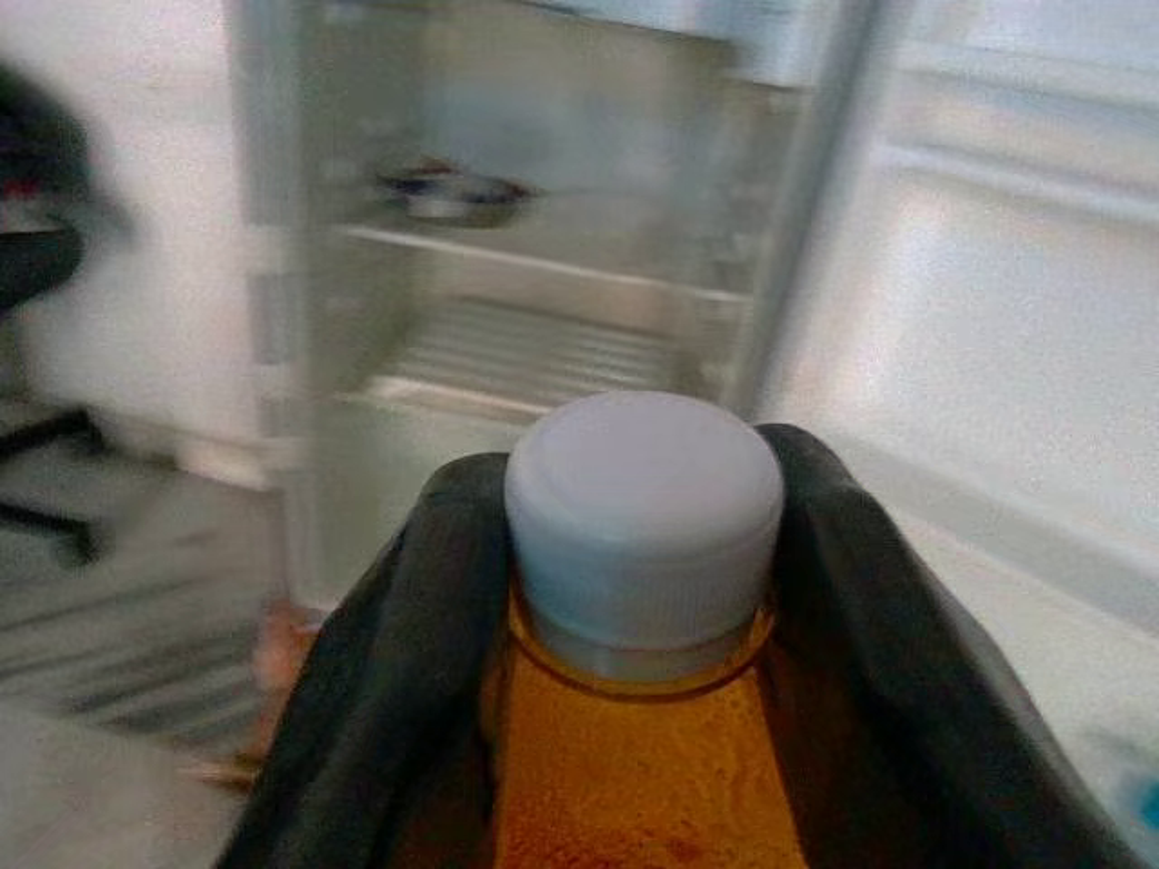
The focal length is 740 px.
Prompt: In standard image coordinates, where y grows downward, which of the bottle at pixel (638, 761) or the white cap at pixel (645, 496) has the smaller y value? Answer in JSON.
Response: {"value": "the white cap"}

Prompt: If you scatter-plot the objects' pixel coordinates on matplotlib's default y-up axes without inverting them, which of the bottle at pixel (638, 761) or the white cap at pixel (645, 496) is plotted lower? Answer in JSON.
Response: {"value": "the white cap"}

